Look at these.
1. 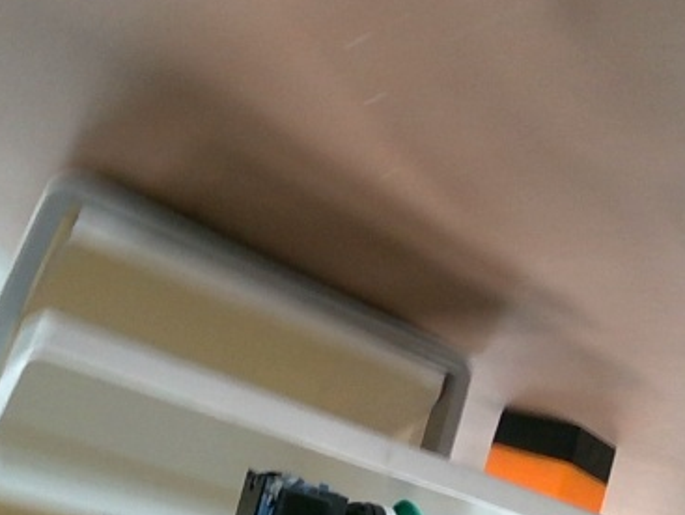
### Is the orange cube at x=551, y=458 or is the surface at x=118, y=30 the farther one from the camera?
the orange cube at x=551, y=458

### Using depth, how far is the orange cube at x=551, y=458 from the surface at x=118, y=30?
45.9 cm

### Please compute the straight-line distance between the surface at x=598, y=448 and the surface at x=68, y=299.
40.6 cm

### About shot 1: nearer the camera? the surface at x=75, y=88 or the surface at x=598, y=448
the surface at x=75, y=88

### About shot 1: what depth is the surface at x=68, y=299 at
39.7 cm

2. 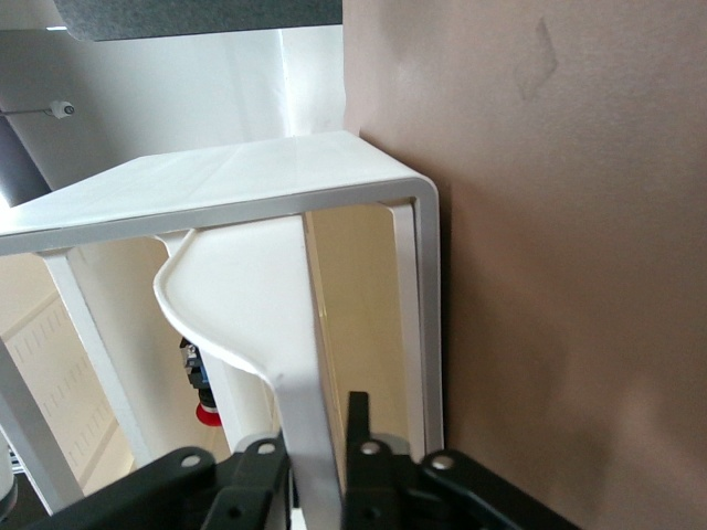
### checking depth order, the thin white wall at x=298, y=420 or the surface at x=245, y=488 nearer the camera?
the surface at x=245, y=488

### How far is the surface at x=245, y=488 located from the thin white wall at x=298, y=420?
2.5 cm

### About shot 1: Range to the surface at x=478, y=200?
24.5 cm

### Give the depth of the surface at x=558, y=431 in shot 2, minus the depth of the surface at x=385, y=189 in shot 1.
-10.5 cm

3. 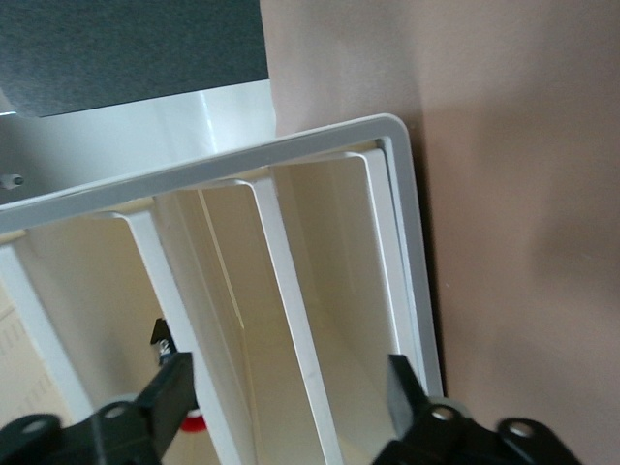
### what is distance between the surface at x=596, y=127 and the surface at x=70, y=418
34.4 cm

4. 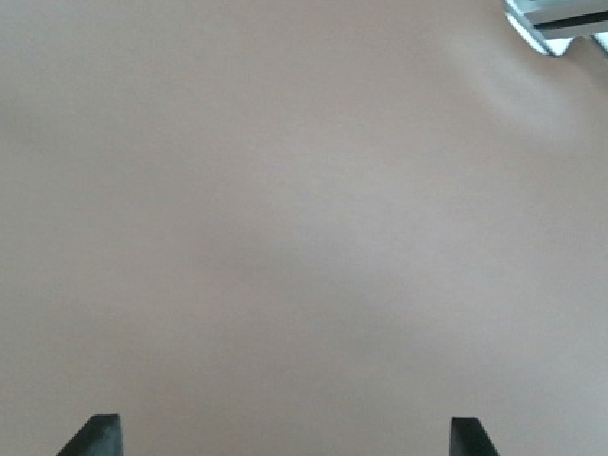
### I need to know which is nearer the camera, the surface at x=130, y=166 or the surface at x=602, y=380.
the surface at x=130, y=166

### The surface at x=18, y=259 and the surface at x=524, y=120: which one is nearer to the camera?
the surface at x=18, y=259

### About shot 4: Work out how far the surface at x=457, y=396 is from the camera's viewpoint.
58.6 cm

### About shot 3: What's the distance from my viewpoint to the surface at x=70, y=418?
26.7 cm

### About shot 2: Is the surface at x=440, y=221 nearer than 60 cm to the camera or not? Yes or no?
yes

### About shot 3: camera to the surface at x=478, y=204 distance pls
18.0 cm

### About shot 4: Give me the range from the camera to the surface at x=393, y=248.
52.9 cm

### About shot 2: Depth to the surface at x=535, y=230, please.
16.0 cm

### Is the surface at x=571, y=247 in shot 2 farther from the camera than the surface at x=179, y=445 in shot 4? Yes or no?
no

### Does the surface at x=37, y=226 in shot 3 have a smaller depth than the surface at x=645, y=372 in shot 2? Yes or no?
no

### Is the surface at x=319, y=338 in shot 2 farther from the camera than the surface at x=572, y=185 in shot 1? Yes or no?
no

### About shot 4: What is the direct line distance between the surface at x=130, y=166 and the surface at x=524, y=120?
36.7 cm

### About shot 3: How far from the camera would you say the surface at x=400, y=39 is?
20.9 cm

